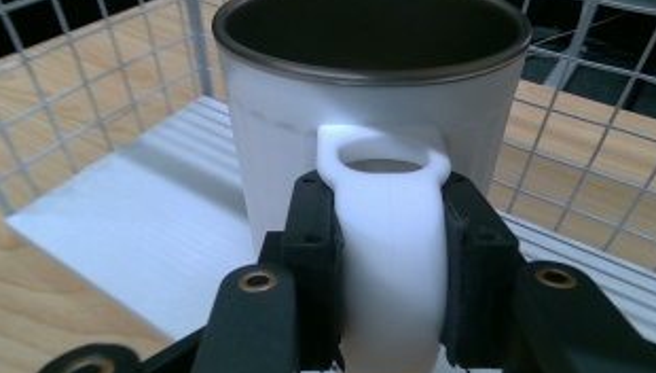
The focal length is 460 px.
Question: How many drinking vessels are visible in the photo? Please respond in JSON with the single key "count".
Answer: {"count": 1}

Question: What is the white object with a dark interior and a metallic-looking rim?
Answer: It is a mug.

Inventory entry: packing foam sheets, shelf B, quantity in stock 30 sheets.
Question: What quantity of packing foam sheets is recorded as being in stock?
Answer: 30 sheets

Question: So how far away from us is the white mug at column 371, row 98 in this picture? A rough figure will do. Spell it out.
Answer: Three inches.

Question: Let me know the depth of pixel column 240, row 359. A rough figure will do. Spell it out.
Answer: Two inches.

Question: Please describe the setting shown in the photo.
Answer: The setting is a wooden surface with a white panel on it, bordered by wire mesh.

